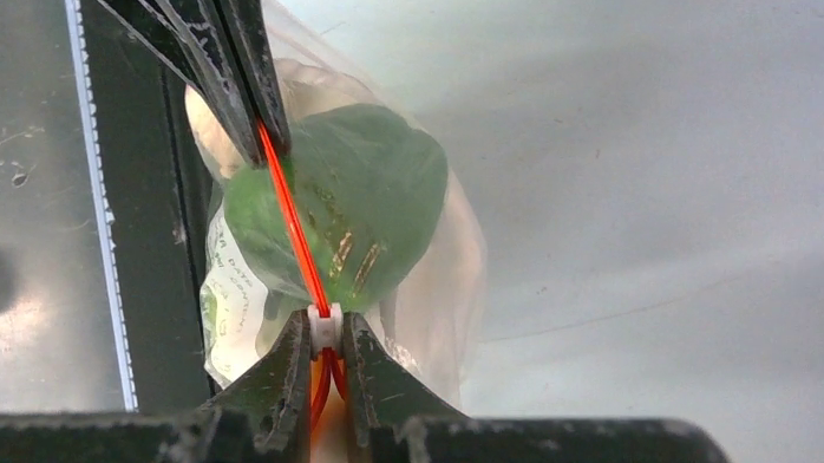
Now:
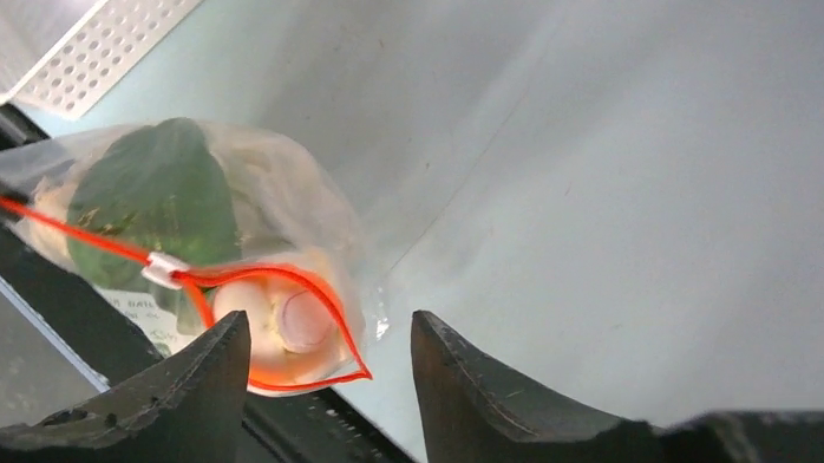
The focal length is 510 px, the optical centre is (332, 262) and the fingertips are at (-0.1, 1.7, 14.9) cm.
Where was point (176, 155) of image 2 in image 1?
[415, 182]
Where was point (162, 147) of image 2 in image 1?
[408, 158]
